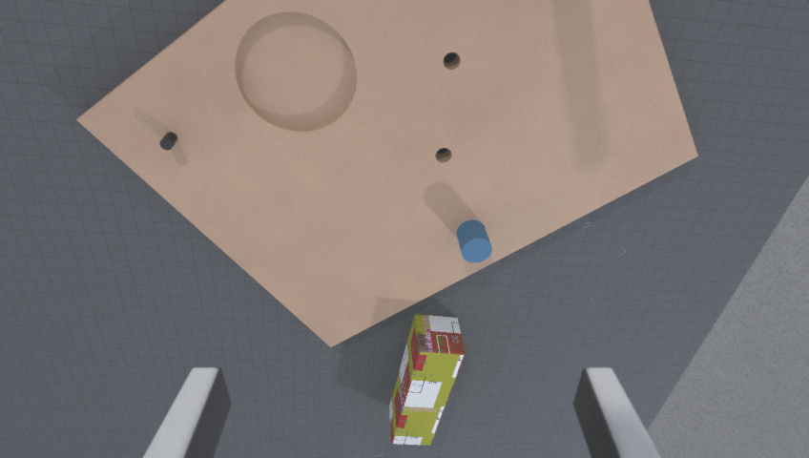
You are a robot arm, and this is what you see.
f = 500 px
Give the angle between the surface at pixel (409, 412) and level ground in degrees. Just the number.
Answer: 0
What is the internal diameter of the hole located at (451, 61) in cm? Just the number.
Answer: 0.7
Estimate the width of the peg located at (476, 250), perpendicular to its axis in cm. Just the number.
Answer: 1.5
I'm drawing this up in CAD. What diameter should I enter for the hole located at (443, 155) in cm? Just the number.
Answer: 0.7
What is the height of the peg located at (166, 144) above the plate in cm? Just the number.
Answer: 0.7
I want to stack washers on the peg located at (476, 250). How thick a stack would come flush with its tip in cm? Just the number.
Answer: 1.6
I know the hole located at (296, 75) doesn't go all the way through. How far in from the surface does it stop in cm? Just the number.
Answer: 0.4
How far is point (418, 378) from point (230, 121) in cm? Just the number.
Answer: 17.2
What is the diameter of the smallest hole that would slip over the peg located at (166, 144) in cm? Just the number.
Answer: 0.5
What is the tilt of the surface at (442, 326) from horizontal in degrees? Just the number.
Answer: 90
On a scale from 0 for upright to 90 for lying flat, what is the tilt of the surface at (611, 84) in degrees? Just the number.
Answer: 90
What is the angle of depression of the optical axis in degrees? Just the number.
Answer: 55
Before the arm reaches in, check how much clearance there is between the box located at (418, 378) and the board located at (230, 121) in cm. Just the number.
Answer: 1.4
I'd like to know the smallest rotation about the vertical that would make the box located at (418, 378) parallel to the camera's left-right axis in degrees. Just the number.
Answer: 79
